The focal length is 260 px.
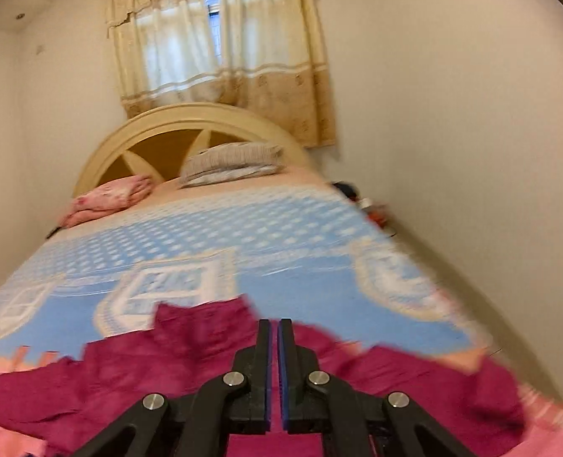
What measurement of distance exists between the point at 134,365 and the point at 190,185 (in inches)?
48.37

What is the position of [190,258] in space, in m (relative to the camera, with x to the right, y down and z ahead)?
(-0.232, 0.074, 0.627)

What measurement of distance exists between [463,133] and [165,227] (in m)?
1.480

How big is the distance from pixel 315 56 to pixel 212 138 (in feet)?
3.030

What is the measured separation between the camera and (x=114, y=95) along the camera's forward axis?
1.420m

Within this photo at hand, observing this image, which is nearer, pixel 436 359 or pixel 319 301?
pixel 436 359

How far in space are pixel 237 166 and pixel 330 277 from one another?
1.086 metres

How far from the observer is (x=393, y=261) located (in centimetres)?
53.5

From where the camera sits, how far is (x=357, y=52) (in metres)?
1.545

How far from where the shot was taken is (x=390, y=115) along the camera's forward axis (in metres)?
1.698

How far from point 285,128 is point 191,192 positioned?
812mm

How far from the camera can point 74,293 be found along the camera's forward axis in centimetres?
51.5

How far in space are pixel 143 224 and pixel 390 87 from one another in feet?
5.985

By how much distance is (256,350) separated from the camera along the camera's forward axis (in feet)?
0.288

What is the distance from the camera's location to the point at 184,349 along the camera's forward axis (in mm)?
325

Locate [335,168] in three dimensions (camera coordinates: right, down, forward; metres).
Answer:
(0.400, -0.452, 1.874)

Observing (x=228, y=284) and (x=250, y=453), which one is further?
(x=228, y=284)

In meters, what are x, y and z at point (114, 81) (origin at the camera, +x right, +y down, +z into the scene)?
(-1.185, -1.134, 1.380)

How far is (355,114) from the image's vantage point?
67.95 inches

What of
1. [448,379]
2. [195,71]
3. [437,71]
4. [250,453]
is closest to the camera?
[250,453]

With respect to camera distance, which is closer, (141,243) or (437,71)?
(141,243)

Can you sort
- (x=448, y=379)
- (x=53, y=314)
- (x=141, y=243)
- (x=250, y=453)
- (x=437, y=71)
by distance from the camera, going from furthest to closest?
(x=437, y=71) > (x=141, y=243) > (x=53, y=314) > (x=448, y=379) > (x=250, y=453)

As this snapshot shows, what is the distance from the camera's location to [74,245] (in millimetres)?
848
